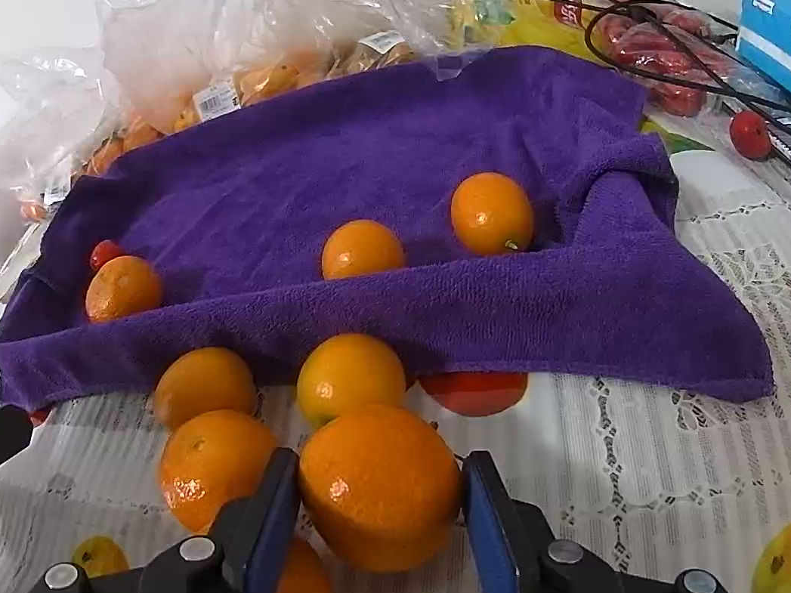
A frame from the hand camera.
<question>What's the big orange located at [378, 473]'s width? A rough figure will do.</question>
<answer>about 4 cm</answer>
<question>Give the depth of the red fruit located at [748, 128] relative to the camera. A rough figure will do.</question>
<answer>about 17 cm</answer>
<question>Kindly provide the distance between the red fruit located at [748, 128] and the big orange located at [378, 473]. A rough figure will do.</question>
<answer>about 26 cm</answer>
